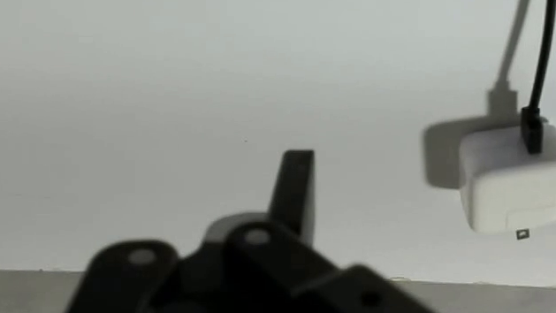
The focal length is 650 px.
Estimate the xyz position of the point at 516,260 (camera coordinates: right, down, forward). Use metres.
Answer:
(0.139, 0.061, 0.368)

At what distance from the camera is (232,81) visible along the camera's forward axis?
10.58 inches

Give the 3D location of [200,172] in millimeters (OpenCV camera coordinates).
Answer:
(-35, 7, 311)

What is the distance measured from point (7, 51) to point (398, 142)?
0.533ft

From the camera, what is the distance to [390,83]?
26.8 centimetres

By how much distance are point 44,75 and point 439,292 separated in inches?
9.89

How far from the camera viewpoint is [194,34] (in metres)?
0.251

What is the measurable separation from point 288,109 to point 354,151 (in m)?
0.041

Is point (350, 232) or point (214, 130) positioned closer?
point (214, 130)

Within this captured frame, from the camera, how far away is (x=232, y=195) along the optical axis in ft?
1.060

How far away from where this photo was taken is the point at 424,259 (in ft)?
1.196

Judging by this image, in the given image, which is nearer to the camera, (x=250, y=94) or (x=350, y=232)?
(x=250, y=94)

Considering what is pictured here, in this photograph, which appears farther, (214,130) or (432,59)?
(214,130)

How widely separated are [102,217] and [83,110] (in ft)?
0.238

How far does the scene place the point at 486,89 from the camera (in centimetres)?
27.0

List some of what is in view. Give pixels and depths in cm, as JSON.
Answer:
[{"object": "adapter", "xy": [517, 180], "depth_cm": 27.1}]

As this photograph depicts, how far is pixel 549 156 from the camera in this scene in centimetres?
26.7

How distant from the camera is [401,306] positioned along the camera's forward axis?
9.1cm
